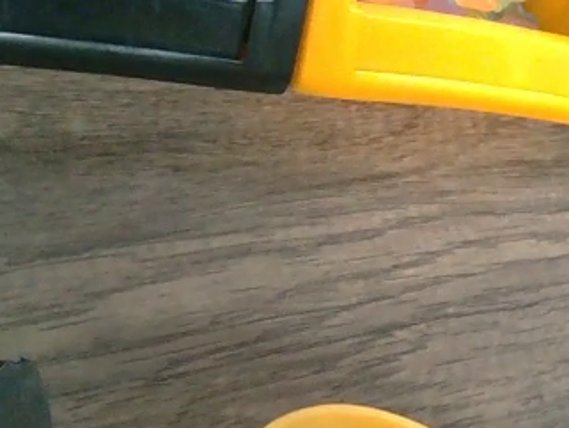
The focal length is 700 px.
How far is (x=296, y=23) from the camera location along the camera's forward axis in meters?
0.19

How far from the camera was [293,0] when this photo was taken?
18.4 cm

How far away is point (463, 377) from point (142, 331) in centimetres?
9.6

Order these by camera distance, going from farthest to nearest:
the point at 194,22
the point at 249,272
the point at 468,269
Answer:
the point at 468,269 → the point at 249,272 → the point at 194,22

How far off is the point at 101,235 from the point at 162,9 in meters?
0.06

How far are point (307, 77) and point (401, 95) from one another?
0.03m

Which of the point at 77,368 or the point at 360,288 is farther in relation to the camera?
the point at 360,288

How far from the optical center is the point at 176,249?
0.667 ft

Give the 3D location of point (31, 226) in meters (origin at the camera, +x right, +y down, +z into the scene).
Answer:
(-0.067, 0.003, 0.195)

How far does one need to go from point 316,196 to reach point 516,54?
0.08m

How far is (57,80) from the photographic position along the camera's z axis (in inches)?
8.30

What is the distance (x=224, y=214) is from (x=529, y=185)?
11.4 cm

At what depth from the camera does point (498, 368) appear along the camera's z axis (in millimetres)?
218

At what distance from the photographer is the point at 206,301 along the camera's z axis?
20.1 centimetres

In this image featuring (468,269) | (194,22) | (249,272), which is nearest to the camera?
(194,22)

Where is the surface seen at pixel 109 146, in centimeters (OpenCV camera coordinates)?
(-5.1, -2.0, 20.8)

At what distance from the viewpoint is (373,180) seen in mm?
230

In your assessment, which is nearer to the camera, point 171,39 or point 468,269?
point 171,39

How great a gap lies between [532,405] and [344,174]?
0.09 meters

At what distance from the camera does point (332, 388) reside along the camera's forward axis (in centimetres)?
20.1

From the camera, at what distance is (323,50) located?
7.60 inches

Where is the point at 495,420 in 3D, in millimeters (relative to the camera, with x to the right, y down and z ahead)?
(64, 62, 211)

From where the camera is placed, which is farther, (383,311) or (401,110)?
(401,110)
